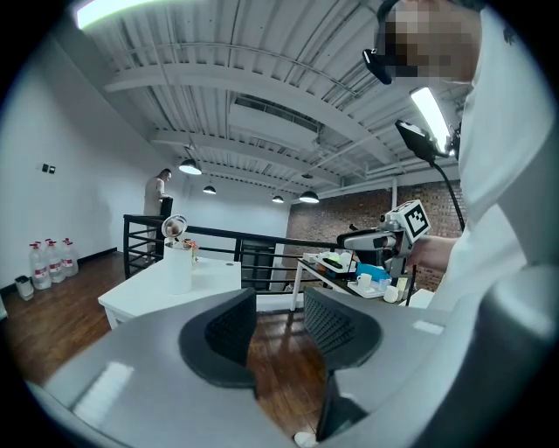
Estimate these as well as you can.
Tell me how far into the scene the white teapot at x=179, y=265 sits, measured from the camera. Give it in feet.
=> roughly 1.6 feet
Which of the point at x=282, y=111 and the point at x=371, y=220 is at the front, depth-wise?
=> the point at x=282, y=111
Give the 3D distance separating the point at x=215, y=136 and the white teapot at x=179, y=265. Give it in feet.
=> roughly 10.8 feet
Could you estimate how far the point at x=309, y=167 is from the camera (feet)?
=> roughly 11.1 feet
What's farther from the viewpoint: the point at x=286, y=212 or the point at x=215, y=136?
=> the point at x=286, y=212
what is distance of the point at x=359, y=185 to the camera
Give it in feet.
=> roughly 10.3 feet
